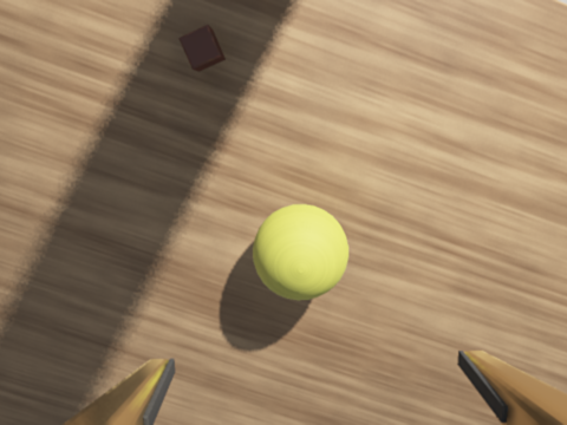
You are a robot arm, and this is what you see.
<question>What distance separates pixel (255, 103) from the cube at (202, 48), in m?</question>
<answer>0.047</answer>
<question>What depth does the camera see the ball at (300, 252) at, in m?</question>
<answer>0.233</answer>
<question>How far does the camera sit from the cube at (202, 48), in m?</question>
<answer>0.245</answer>
